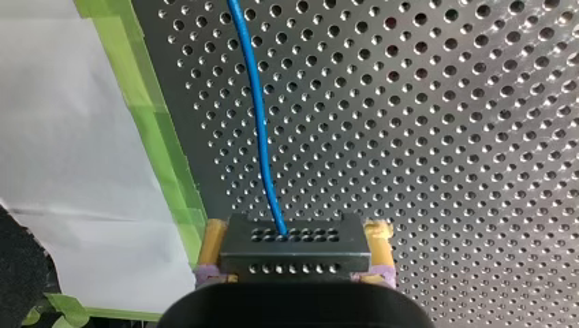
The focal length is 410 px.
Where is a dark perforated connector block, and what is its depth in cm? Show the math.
Position in the image: (294, 253)
Opposite edges: (222, 247), (368, 248)
Apparent span = sqrt((368 - 222)^2 + (248 - 247)^2) = 146 px
True span ≈ 3.9 cm
Depth = focal length * true span / apparent span = 410 * 3.9 / 146 = 11.0 cm
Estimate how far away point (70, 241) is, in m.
0.572
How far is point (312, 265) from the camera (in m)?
0.110
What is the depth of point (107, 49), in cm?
35.2
